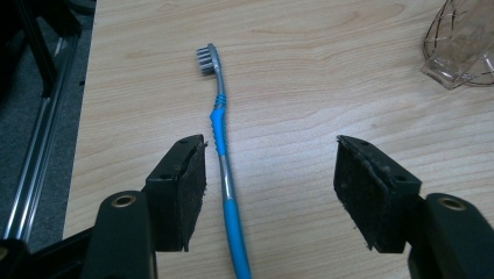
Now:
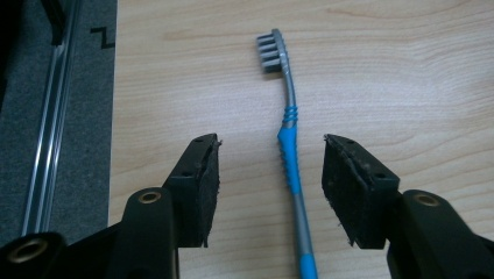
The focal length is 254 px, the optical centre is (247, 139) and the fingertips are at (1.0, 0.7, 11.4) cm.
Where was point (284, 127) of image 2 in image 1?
[214, 109]
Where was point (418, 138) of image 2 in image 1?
[321, 112]
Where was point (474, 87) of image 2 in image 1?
[359, 75]
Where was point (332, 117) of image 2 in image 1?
[256, 103]
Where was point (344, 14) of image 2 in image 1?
[264, 33]
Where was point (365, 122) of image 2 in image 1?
[280, 104]
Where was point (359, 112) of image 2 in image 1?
[276, 97]
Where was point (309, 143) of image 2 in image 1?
[237, 122]
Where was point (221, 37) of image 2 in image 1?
[171, 53]
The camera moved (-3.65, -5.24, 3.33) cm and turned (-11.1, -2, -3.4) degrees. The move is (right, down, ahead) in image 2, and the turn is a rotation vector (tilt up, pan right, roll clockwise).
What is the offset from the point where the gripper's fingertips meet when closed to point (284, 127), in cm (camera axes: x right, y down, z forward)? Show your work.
Match in image 1: (214, 109)
Lens distortion: small
Corrected for the turn = (214, 109) rotated by (11.1, 2, 3.4) degrees = (225, 56)
Shift in y = 56 - 127 = -71 px
Pixels from centre = 56 - 139 = -83 px
Depth = (focal length * move down - pixels from centre * move ahead) / shift = (254 * (-5.24) - (-83) * 3.33) / (-71) = (-1330.96 - (-276.39)) / (-71) = -1054.57 / (-71) = 14.9 cm
Right of the camera = (x - centre x) * depth / focal length = (284 - 247) * 14.9 / 254 = 2.2 cm
Down from the camera = (y - centre y) * depth / focal length = (127 - 139) * 14.9 / 254 = -0.7 cm
From the fingertips = (right, down, depth) - fingertips = (2.2, -0.7, 14.9) - (1.0, 0.7, 11.4) = (1.2, -1.4, 3.5) cm
Between the fingers? no
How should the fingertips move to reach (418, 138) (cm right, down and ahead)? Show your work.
Match in image 1: (321, 112)
Lens distortion: small
Corrected for the turn = (321, 112) rotated by (11.1, 2, 3.4) degrees = (337, 65)
Shift in x = 337 - 418 = -81 px
Pixels from centre = 337 - 247 = 90 px
Depth = (focal length * move right - pixels from centre * move ahead) / shift = (254 * (-3.65) - 90 * 3.33) / (-81) = (-927.1 - 299.7) / (-81) = -1226.8 / (-81) = 15.1 cm
Right of the camera: about 10.3 cm
Down from the camera: about -0.1 cm
From the fingertips = (right, down, depth) - fingertips = (10.3, -0.1, 15.1) - (1.0, 0.7, 11.4) = (9.3, -0.8, 3.7) cm
Between the fingers? no
